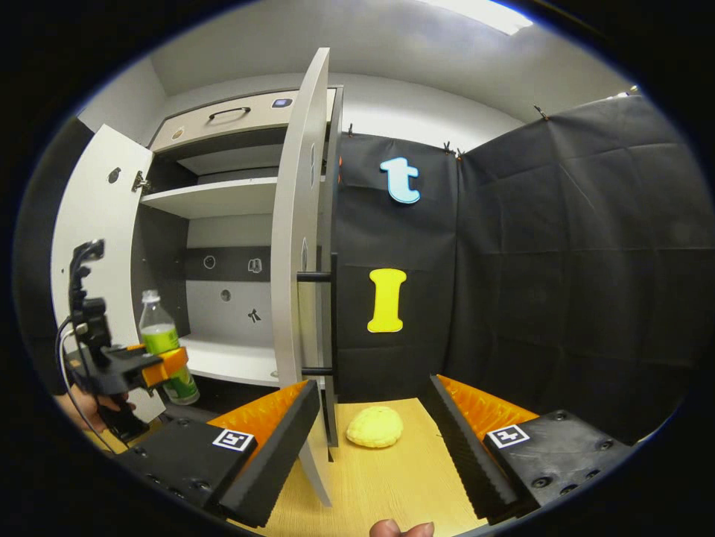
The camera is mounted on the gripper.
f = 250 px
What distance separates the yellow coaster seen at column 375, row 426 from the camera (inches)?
Roughly 20.5 in from the viewpoint.
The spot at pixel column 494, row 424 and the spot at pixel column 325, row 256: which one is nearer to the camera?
the spot at pixel column 494, row 424
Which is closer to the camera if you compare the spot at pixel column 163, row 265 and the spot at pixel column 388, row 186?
The spot at pixel column 163, row 265, I think.
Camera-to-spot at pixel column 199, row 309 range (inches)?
Roughly 25.9 in from the viewpoint.
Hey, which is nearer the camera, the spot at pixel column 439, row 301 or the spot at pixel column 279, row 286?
It's the spot at pixel column 279, row 286.
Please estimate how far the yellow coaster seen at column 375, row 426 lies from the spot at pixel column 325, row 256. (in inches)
Best guess: 21.2 in.
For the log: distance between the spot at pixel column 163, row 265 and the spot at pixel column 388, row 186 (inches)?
My estimate is 38.2 in.
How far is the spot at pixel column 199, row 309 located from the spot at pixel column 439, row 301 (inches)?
roughly 39.2 in
